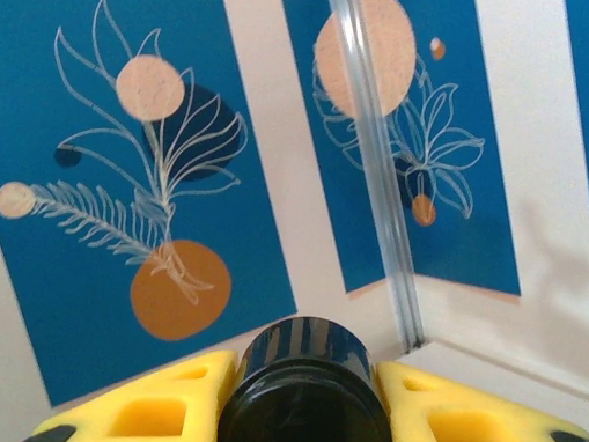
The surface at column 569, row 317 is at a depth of 24 inches.
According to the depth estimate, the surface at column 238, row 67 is 31 inches from the camera.
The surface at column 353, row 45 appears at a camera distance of 34 inches.
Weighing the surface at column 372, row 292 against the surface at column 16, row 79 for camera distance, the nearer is the surface at column 16, row 79.
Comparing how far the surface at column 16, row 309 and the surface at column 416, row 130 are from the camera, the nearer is the surface at column 16, row 309.
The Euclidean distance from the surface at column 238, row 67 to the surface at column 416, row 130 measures 13 inches.
